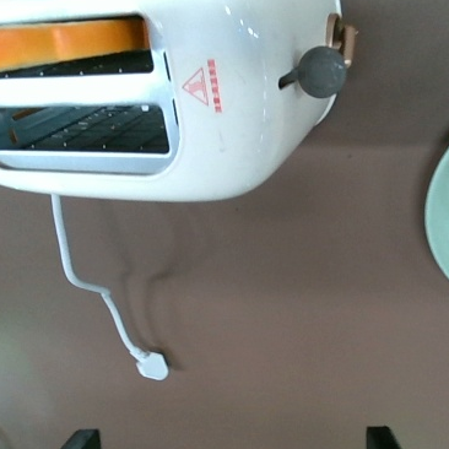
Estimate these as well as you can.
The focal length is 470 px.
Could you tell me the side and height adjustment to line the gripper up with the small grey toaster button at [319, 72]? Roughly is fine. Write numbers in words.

right three centimetres, up thirteen centimetres

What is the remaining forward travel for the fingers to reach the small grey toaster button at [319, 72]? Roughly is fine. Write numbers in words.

nine centimetres

